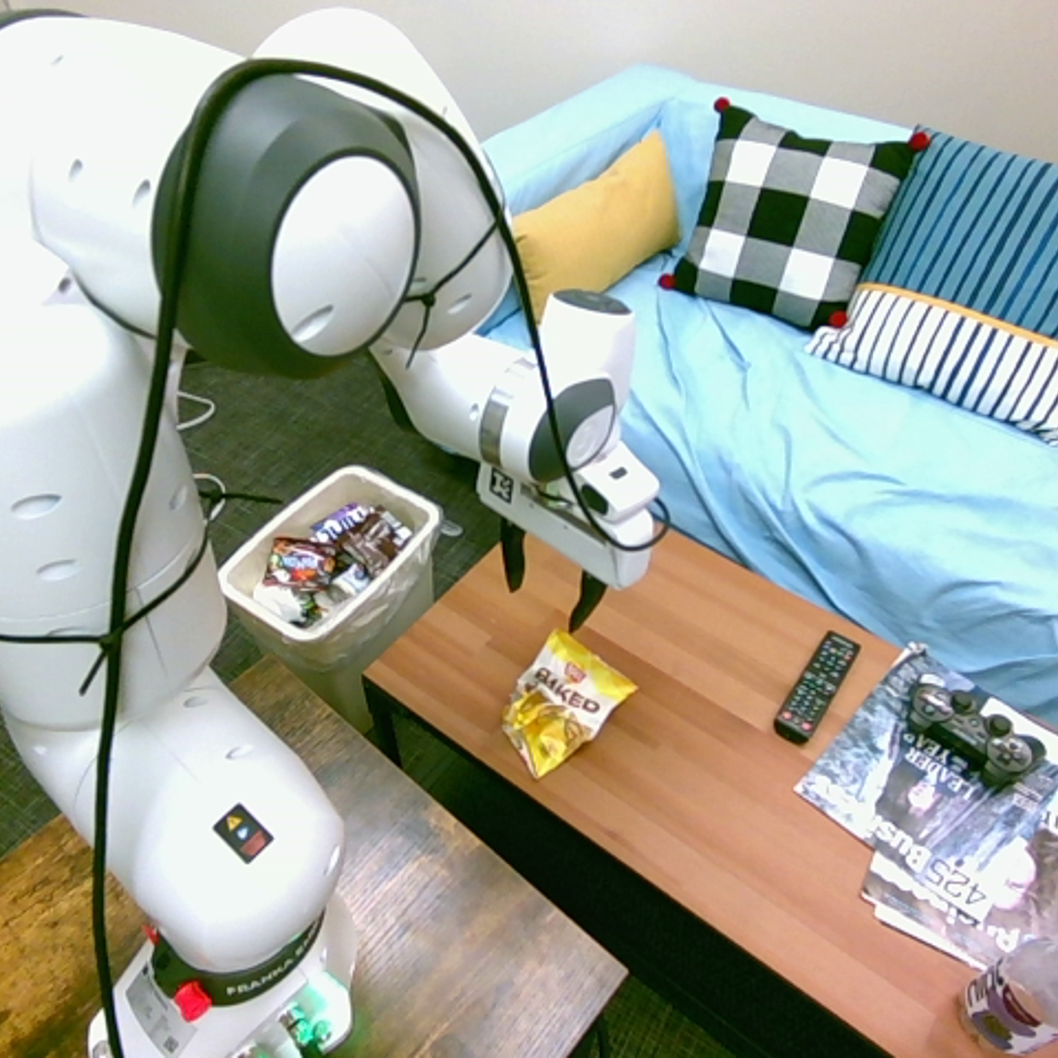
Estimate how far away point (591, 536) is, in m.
0.810
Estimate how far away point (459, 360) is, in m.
0.691
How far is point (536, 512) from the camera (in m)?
0.855
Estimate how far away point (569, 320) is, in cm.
69.4
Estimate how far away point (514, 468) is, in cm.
68.6
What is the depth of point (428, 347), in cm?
50.9
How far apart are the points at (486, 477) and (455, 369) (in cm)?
21.8
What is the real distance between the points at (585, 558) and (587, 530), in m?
0.031
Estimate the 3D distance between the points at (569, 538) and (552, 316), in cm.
22.6
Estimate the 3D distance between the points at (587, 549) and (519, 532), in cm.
10.1
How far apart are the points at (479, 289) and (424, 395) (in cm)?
23.0
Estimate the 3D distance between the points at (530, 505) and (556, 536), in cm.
4.1
